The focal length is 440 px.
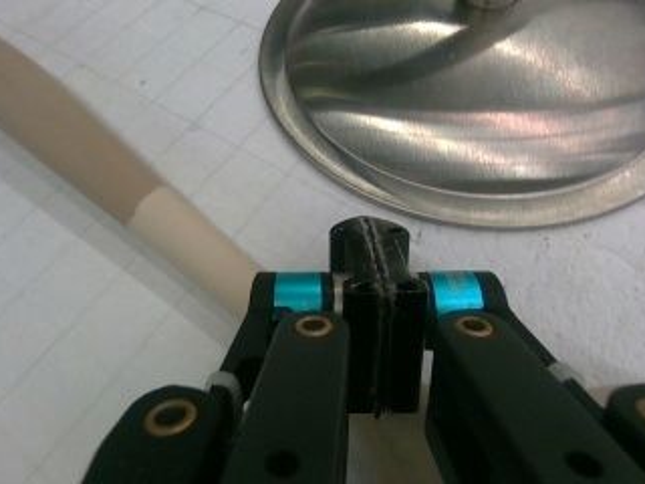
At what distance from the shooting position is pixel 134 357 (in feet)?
0.350

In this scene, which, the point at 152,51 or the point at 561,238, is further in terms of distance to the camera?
the point at 152,51

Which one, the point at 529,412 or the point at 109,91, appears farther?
the point at 109,91

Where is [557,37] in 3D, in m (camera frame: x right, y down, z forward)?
(0.070, -0.061, 0.130)

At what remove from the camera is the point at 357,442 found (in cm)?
9.2

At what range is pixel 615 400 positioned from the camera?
5.3 cm

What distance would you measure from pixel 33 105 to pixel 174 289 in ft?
0.268

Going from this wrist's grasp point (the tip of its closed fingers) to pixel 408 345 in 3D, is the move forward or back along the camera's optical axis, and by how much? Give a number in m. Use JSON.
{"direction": "back", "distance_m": 0.040}

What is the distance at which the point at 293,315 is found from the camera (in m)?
0.068

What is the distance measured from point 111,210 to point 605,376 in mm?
132

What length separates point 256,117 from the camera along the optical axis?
14.1cm

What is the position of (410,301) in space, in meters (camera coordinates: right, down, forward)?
(0.014, 0.010, 0.071)

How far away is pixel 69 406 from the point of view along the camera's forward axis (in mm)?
102

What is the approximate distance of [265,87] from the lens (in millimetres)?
145

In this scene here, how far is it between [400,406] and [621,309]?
65 millimetres

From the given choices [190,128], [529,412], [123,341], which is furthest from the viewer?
[190,128]

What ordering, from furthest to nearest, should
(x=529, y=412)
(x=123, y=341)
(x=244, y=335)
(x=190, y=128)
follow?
1. (x=190, y=128)
2. (x=123, y=341)
3. (x=244, y=335)
4. (x=529, y=412)

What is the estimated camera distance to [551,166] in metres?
0.116

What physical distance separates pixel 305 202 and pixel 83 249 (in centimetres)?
6.4

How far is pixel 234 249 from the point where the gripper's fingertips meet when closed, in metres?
0.032

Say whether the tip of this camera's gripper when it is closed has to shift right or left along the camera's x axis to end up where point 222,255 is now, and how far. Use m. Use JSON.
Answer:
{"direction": "left", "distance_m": 0.034}

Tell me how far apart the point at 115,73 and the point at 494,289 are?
0.149m

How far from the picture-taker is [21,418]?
10.2 cm

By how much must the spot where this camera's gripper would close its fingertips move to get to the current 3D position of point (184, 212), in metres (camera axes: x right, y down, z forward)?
(-0.046, -0.014, 0.007)

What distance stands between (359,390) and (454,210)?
0.060m

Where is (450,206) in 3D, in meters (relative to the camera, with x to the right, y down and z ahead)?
(0.034, -0.009, 0.116)

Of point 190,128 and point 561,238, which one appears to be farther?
point 190,128
